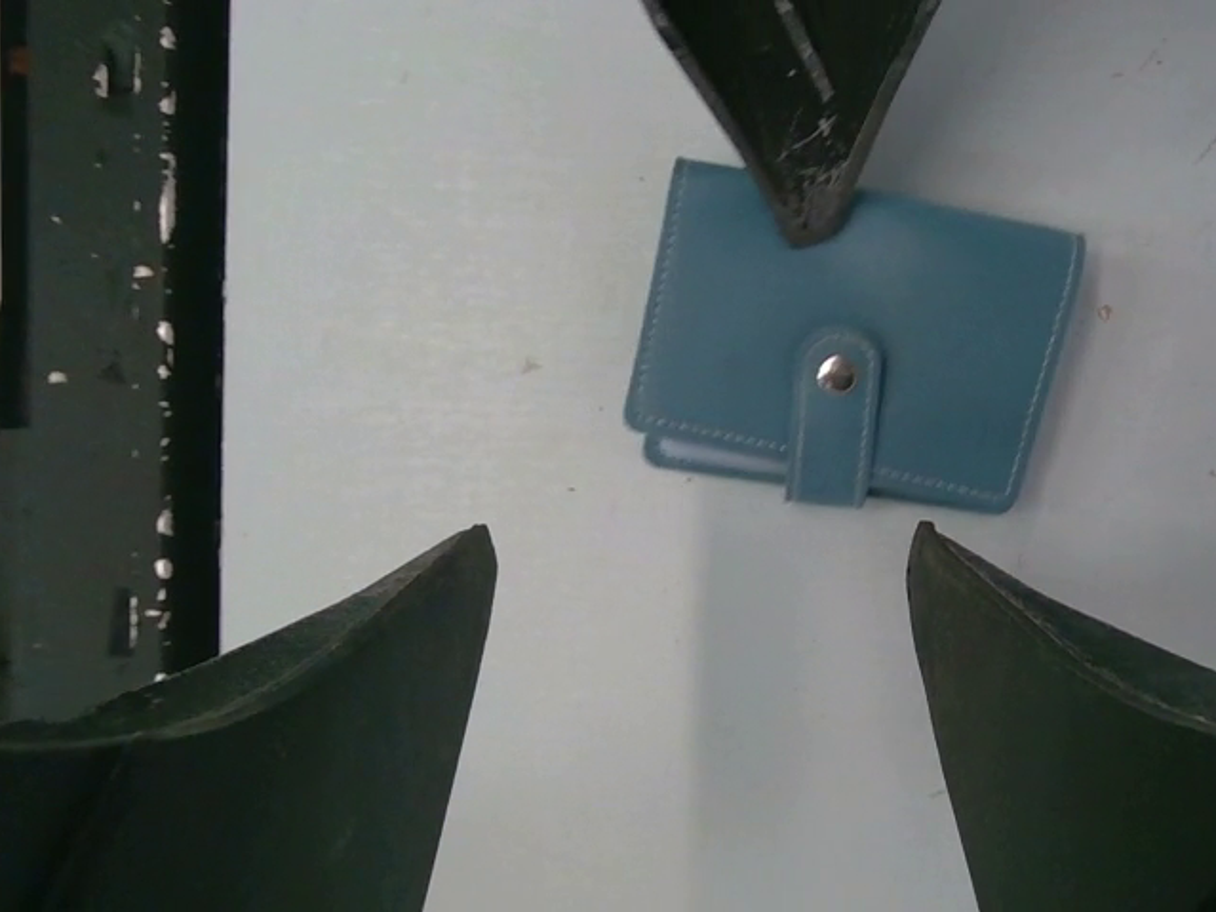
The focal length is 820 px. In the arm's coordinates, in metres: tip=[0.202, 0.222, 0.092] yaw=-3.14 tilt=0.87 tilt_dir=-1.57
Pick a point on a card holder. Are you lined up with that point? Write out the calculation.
Card holder: at (847, 356)
Where the gripper would land if lowered vertically: (697, 509)
Error right in the picture ≈ 0.038 m
Error up in the picture ≈ 0.041 m
Picture right, in the arm's axes = (cos(yaw), sin(yaw)) = (cos(-3.14), sin(-3.14)) = (-1.000, -0.002)
Picture up, in the arm's axes = (-sin(yaw), cos(yaw)) = (0.002, -1.000)
Move = error right * picture right + error up * picture up = 0.038 * (-1.000, -0.002) + 0.041 * (0.002, -1.000) = (-0.038, -0.041) m
Target = tip + move = (0.202, 0.222) + (-0.038, -0.041) = (0.164, 0.181) m
Length of the move = sqrt((-0.038)^2 + (-0.041)^2) = 0.056 m
Lined up (within 0.02 m)? 0.056 >= 0.02, so no
